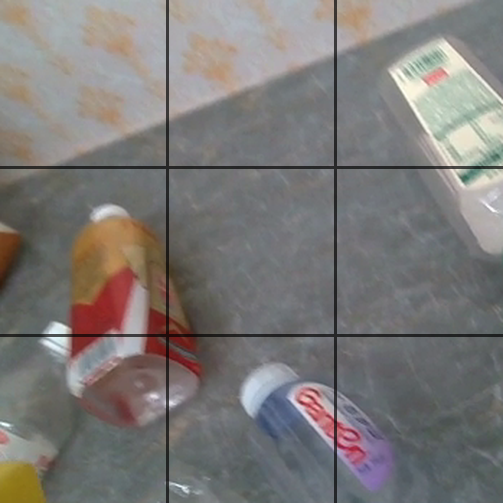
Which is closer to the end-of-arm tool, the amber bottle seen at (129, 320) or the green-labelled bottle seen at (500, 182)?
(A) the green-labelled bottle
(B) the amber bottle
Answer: (A)
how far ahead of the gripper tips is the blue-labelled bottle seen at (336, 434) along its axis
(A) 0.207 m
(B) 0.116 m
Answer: (B)
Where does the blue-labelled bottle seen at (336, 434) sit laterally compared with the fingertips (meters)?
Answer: right by 0.007 m
